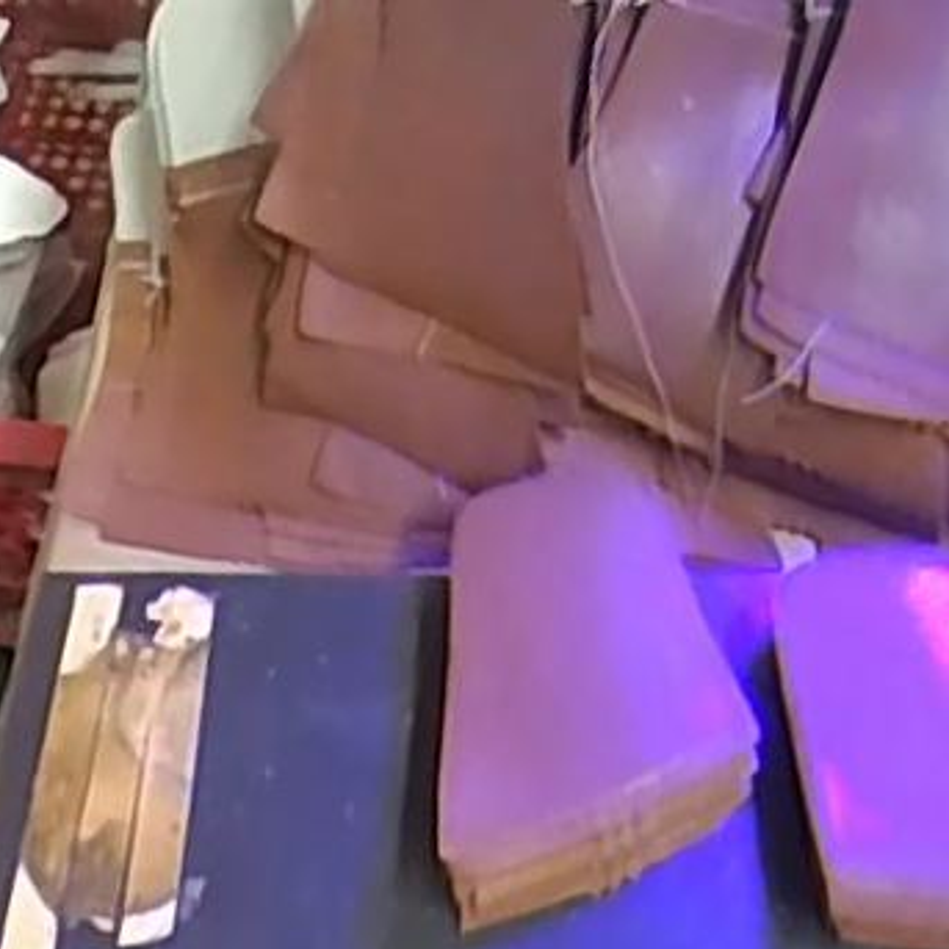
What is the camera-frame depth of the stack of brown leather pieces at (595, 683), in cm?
32.8
